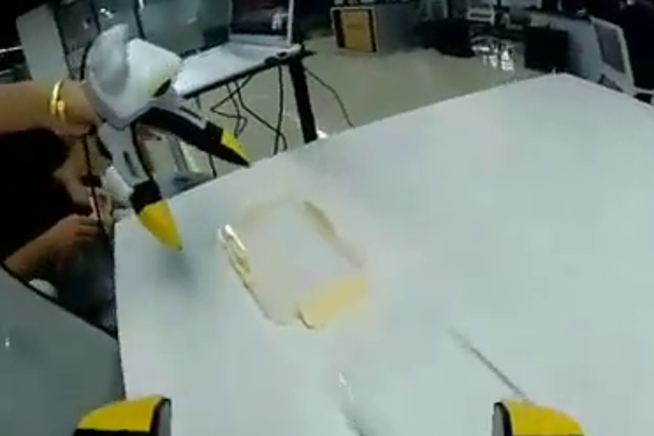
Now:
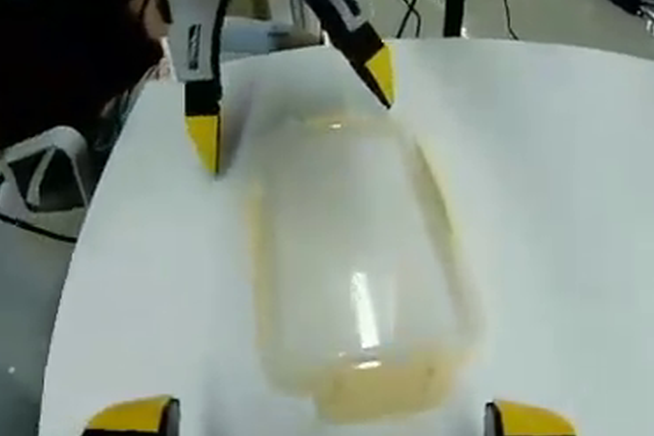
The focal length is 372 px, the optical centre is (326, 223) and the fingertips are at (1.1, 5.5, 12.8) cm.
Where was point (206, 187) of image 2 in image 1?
[175, 266]
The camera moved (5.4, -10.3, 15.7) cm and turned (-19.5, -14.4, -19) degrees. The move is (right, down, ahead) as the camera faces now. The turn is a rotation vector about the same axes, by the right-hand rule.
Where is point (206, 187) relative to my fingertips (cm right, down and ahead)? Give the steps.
Same point in image 1: (175, 266)
Lens distortion: small
With the camera's turn undone = (175, 266) rotated by (19.5, 14.4, 19) degrees = (287, 105)
Disparity in y = 105 - 187 = -82 px
Pixels from centre = 105 - 223 = -118 px
Depth = (focal length · move down - pixels from centre · move ahead) / disparity = (372 · (-10.3) - (-118) · 15.7) / (-82) = (-3831.6 - (-1852.6)) / (-82) = -1979 / (-82) = 24.1 cm
Right of the camera ≈ -8.1 cm
Down from the camera ≈ -2.5 cm
From the fingertips = (right, down, depth) - fingertips = (-8.1, -2.5, 24.1) - (1.1, 5.5, 12.8) = (-9.2, -8.0, 11.3) cm
Between the fingers? no
